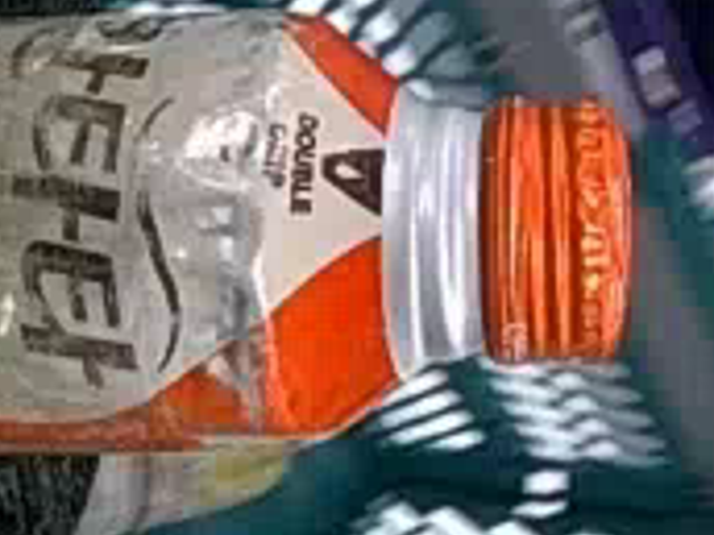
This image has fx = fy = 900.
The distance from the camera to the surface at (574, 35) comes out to 26.4 cm.
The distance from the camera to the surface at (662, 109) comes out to 162.0 cm.
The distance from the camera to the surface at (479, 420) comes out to 42.4 cm.
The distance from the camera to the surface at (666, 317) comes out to 30.8 cm.
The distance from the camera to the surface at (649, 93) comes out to 162.0 cm.
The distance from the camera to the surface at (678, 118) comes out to 161.7 cm.
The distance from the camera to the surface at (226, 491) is 38.4 cm.
